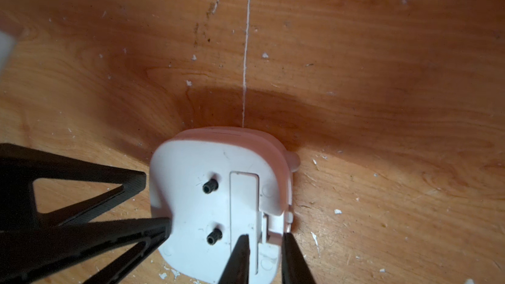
The battery cover seen at x=244, y=204: left or right of the hand? Answer in a sentence.
Pretty sure it's left.
How far must I push the gripper forward so the fingertips line up with the battery cover seen at x=244, y=204? Tell me briefly.
About 1.0 inches, forward only.
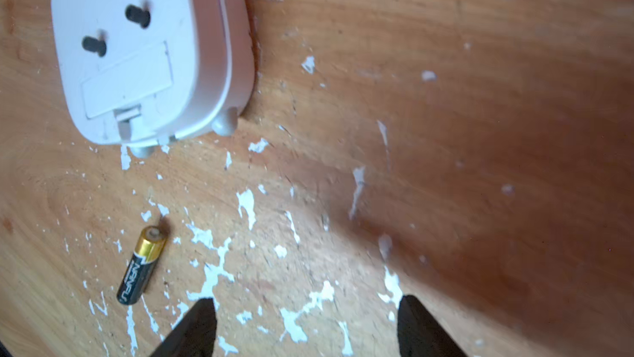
The battery: left or right of the hand? Answer in a sentence.
Pretty sure it's left.
How far must I push the gripper forward so the fingertips line up with the battery? Tell me briefly.
About 2.4 inches, forward only.
